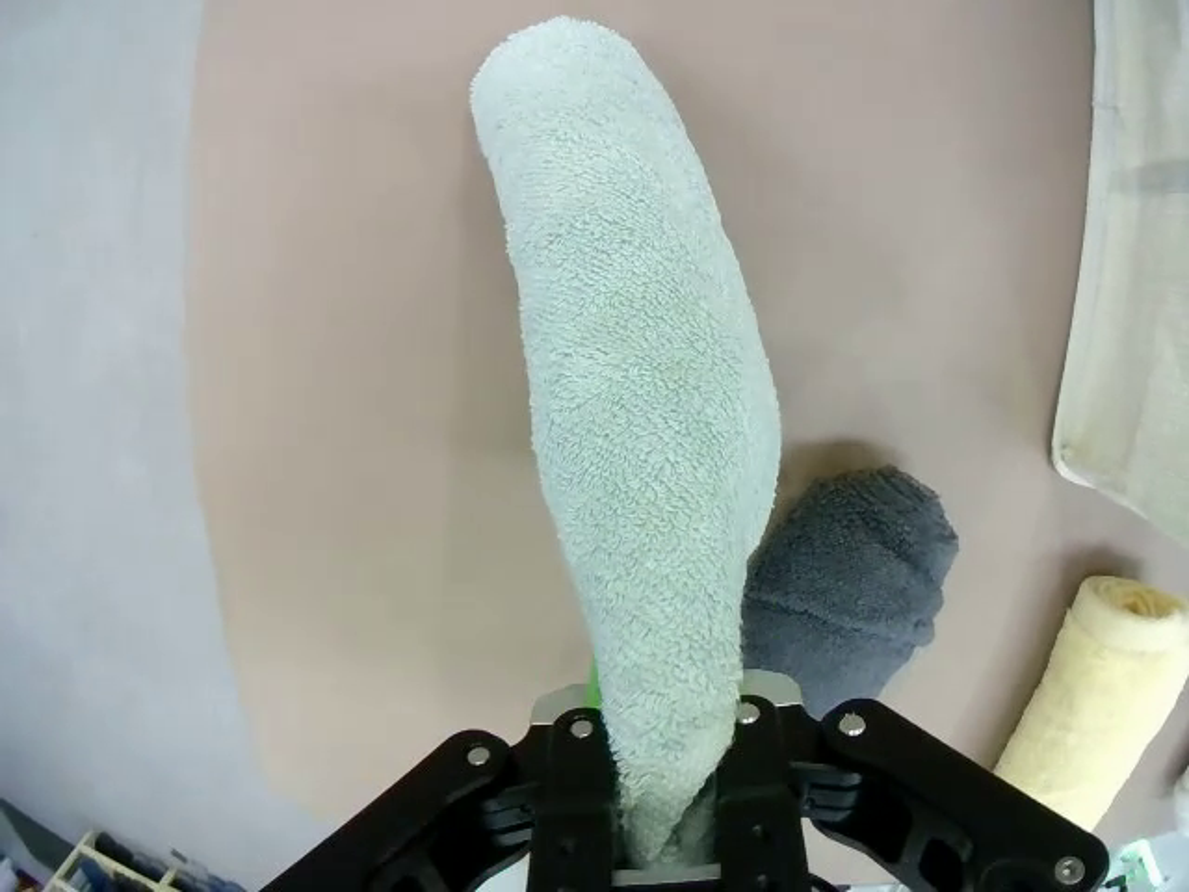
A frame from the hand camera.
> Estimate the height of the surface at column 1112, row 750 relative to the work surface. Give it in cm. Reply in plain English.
It's 7 cm up.
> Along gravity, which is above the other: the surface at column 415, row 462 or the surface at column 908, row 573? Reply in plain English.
It's the surface at column 908, row 573.
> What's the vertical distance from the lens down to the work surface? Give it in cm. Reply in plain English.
The camera is at 28 cm.
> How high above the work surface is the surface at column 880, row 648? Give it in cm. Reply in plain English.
Its height is 7 cm.
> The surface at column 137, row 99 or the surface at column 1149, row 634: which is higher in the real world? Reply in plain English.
The surface at column 1149, row 634 is higher.
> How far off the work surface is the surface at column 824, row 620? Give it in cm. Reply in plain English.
Its height is 7 cm.
